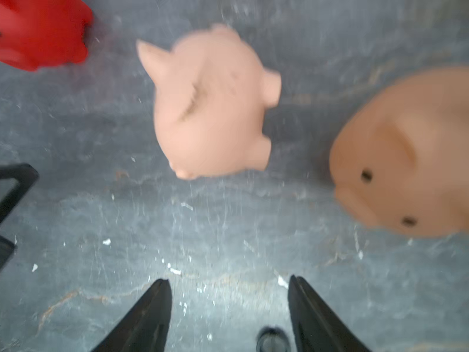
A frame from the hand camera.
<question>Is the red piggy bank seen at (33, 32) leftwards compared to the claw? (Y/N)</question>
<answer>Y.</answer>
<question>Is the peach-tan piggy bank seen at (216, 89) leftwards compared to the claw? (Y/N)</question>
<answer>Y.</answer>
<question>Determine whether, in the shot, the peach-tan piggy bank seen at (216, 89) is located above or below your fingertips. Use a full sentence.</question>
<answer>In the shot, the peach-tan piggy bank seen at (216, 89) is above the fingertips.</answer>
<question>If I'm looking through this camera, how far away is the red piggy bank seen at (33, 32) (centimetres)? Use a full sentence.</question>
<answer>The red piggy bank seen at (33, 32) appears at a camera distance of 20.8 cm.</answer>
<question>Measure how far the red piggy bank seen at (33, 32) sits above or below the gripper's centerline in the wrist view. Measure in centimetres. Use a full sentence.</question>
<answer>Viewed through the wrist-mounted camera, the red piggy bank seen at (33, 32) is displaced vertically from the gripper's boresight by 12.1 cm up.</answer>
